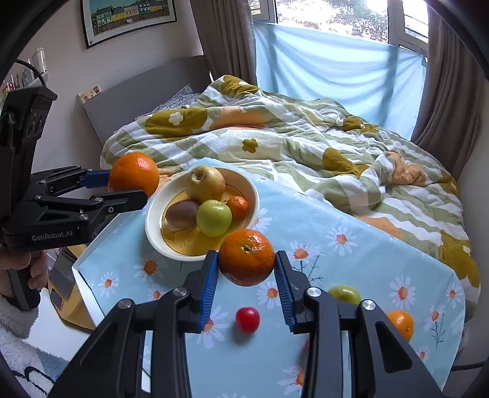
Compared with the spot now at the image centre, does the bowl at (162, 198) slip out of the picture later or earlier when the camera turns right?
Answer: earlier
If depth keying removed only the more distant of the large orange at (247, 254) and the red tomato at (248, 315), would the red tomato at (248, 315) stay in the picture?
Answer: no
